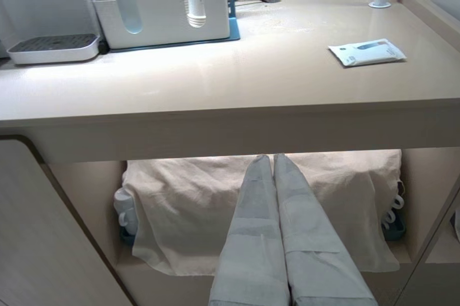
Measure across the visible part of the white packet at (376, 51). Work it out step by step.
Actual span ≈ 12.3 cm
Opposite edges: (337, 57), (398, 48)
Span in pixels = √((398 - 337)² + (57 - 48)²) = 62 px
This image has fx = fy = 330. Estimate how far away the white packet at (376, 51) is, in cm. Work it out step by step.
Depth = focal length × actual span / span in pixels = 330 × 12.3 / 62 = 65.5 cm
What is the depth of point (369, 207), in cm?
82.6
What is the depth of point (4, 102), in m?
0.60
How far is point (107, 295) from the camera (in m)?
0.98
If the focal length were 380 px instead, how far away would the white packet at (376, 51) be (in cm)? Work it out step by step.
Depth = focal length × actual span / span in pixels = 380 × 12.3 / 62 = 75.4 cm
